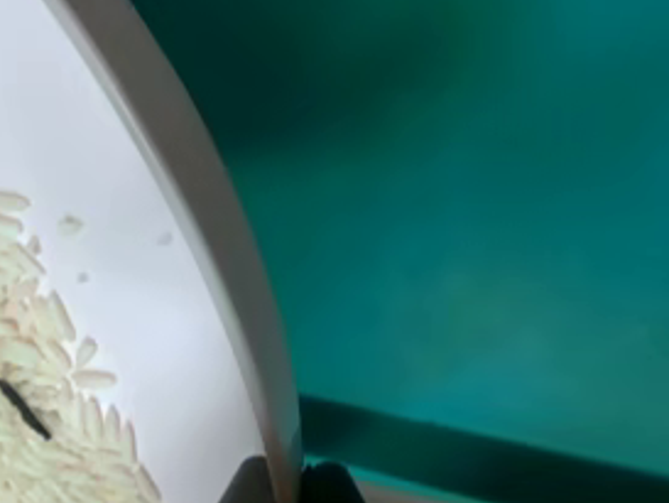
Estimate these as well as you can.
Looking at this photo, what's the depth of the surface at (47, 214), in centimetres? about 11.1 centimetres
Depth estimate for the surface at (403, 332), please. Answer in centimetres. about 22.5 centimetres
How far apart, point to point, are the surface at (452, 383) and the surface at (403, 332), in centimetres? about 2.0 centimetres
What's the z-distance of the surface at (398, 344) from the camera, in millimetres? about 228 millimetres
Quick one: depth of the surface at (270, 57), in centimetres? about 20.6 centimetres
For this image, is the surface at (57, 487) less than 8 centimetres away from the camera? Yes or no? no
